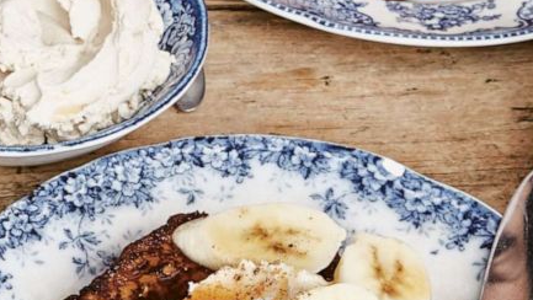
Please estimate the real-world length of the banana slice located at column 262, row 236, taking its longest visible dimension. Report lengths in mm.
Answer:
~60 mm
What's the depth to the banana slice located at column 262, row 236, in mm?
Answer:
~585 mm
